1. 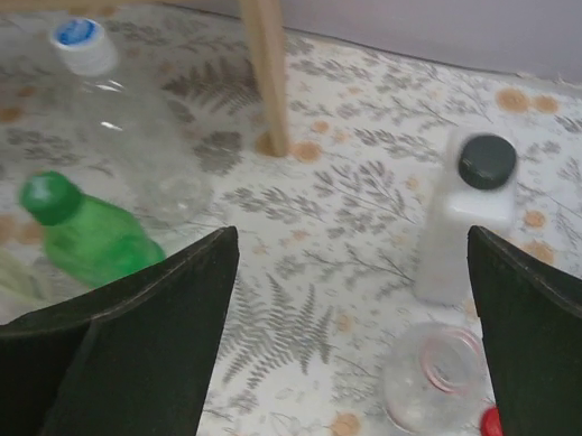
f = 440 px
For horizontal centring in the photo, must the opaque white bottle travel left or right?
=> Left.
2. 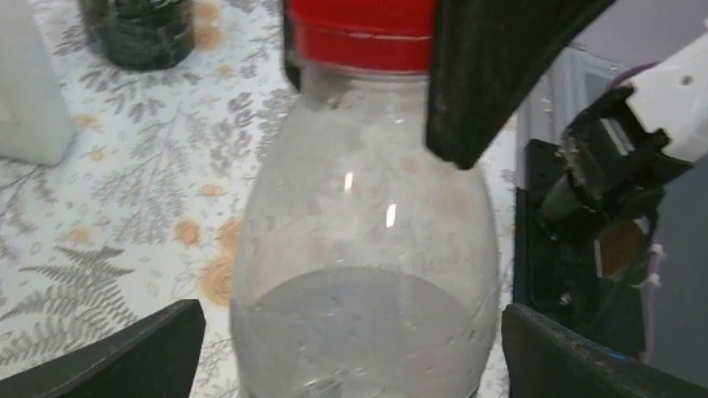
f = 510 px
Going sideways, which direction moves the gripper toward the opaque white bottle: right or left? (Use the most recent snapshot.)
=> Left.
